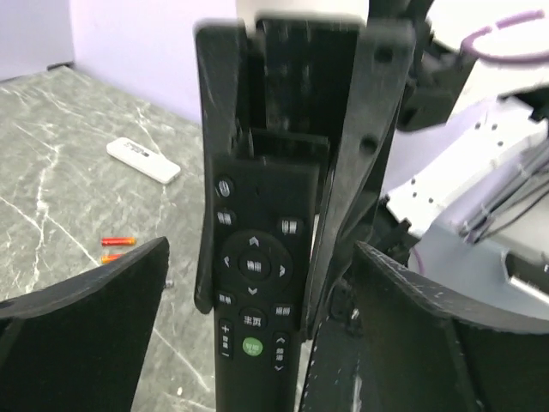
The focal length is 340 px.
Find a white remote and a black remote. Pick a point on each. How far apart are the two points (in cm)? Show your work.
White remote: at (153, 165), depth ≈ 58.9 cm
Black remote: at (263, 197), depth ≈ 12.1 cm
Gap across the image ≈ 22.0 cm
Depth gap = 58.9 − 12.1 = 46.8 cm
Total distance = √(gap across the image² + depth gap²) = √(22.0² + 46.8²) = 51.7 cm
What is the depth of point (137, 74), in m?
0.78
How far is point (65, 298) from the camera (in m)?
0.08
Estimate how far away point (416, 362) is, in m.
0.08
